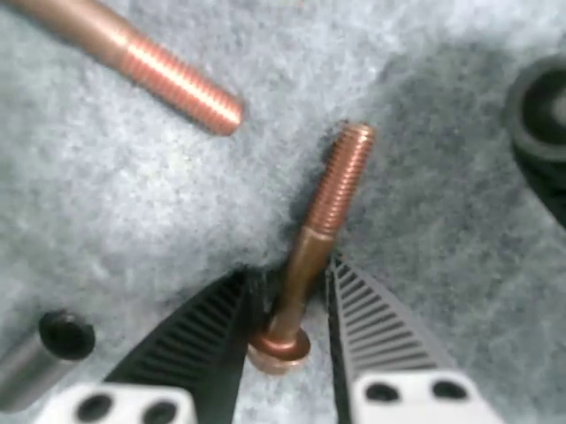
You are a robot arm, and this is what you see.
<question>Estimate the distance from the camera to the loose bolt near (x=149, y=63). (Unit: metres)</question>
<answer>0.082</answer>
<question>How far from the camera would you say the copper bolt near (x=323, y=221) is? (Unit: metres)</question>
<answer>0.103</answer>
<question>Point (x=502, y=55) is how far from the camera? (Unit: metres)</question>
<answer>0.085</answer>
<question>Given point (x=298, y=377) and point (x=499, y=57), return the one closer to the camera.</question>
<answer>point (x=499, y=57)</answer>
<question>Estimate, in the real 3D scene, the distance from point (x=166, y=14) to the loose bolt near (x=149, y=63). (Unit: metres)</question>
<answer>0.010</answer>
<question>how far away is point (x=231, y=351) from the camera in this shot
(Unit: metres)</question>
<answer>0.101</answer>
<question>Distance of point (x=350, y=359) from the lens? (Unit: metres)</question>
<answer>0.086</answer>
